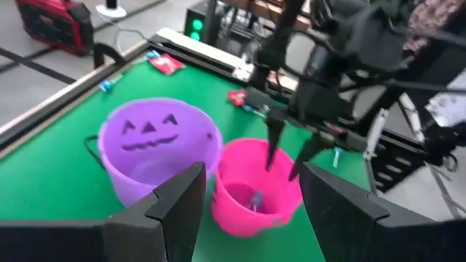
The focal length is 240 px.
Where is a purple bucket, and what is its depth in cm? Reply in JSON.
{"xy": [161, 135], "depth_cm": 45.1}
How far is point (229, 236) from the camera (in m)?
0.412
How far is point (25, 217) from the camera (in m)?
0.347
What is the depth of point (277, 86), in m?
0.776
